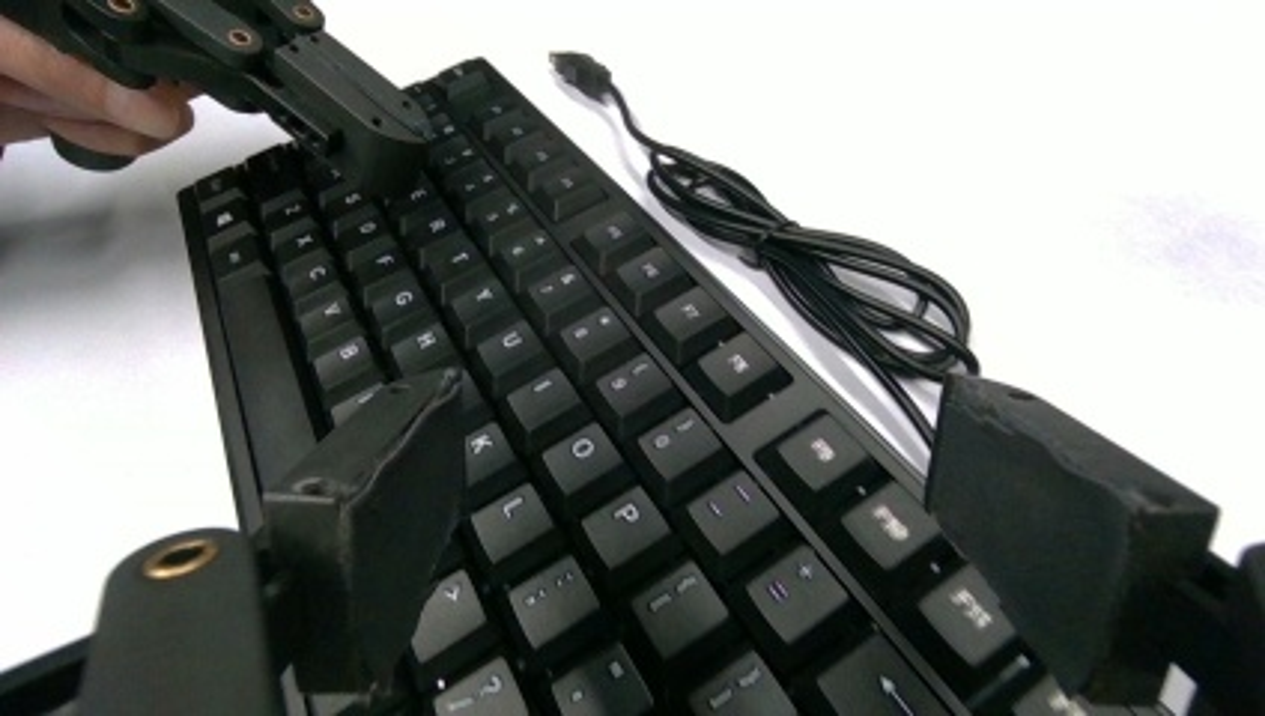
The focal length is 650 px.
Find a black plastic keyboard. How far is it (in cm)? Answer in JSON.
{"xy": [699, 565], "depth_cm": 12.6}
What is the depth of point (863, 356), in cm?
16.3
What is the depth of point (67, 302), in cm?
22.8
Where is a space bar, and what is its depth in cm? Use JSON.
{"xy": [270, 395], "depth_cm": 16.8}
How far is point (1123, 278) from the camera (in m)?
0.18
